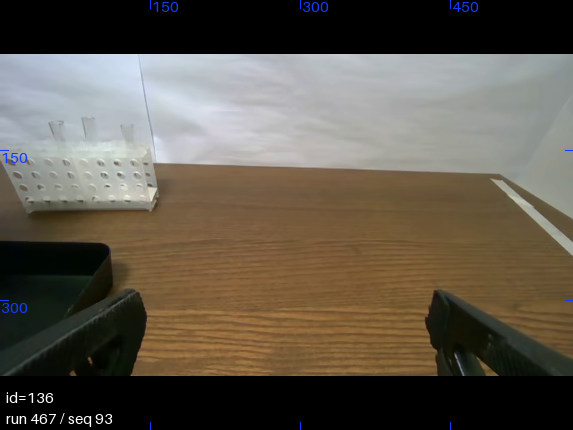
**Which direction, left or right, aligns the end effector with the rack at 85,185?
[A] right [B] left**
B

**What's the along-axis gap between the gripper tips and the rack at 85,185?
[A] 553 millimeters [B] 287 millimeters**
B

